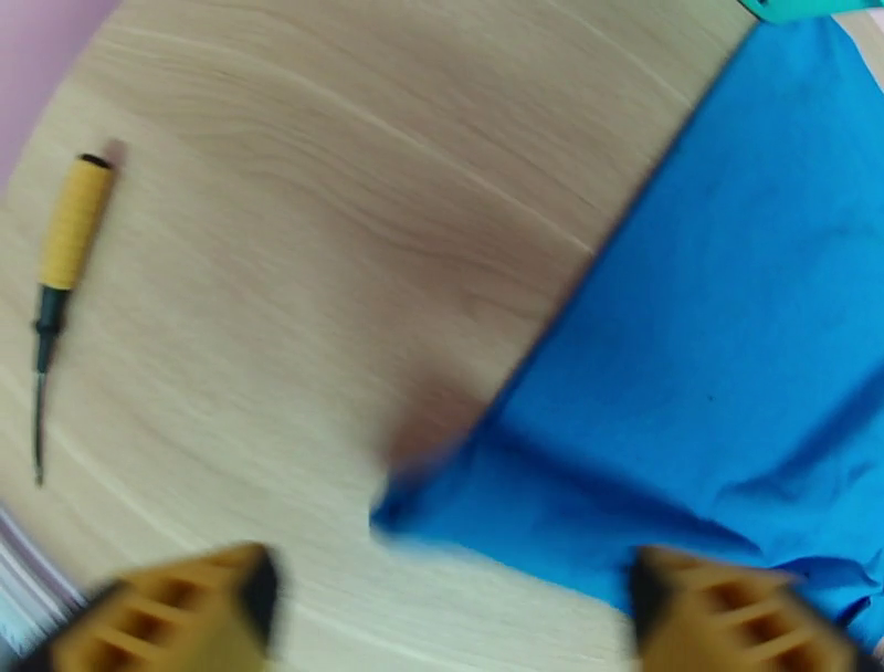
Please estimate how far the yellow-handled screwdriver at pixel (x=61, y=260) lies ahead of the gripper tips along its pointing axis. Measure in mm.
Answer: 74
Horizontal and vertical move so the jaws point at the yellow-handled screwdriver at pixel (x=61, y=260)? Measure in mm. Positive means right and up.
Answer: -156, 55
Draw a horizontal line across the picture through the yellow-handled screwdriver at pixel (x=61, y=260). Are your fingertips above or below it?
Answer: below
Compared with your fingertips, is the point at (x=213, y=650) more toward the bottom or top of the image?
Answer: bottom
